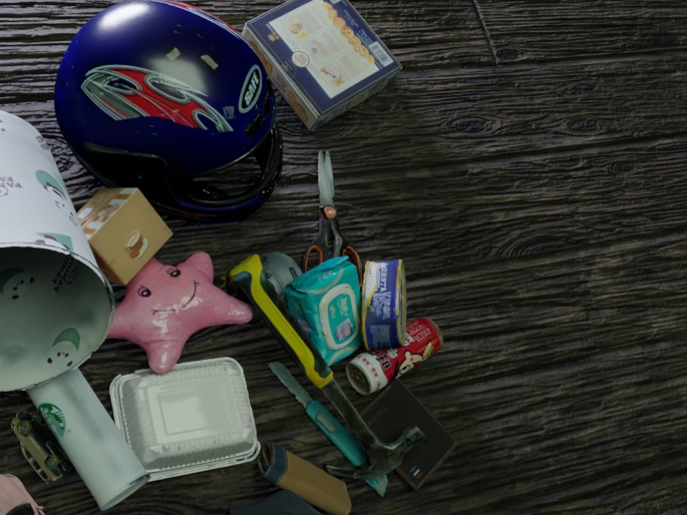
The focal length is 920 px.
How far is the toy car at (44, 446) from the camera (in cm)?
105.7
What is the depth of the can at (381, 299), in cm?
121.8
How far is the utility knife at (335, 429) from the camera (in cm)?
118.6
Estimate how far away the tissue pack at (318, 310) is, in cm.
118.8
